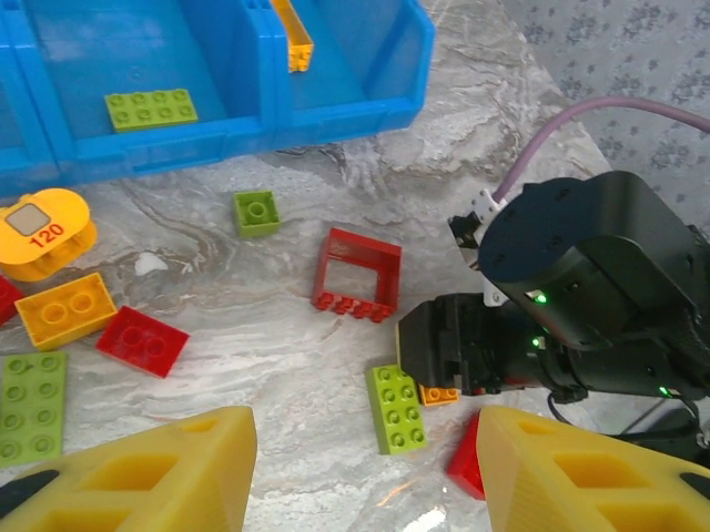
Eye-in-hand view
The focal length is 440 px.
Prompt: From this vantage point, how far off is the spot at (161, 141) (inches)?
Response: About 12.0 in from the camera.

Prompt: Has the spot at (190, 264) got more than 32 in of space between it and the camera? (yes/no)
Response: no

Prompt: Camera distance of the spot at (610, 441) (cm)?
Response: Maybe 7.1 cm.

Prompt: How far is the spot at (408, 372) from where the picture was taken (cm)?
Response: The depth is 31.8 cm.

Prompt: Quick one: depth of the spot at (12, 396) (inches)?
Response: The depth is 10.1 in.

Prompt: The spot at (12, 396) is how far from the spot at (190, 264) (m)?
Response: They're about 0.134 m apart.

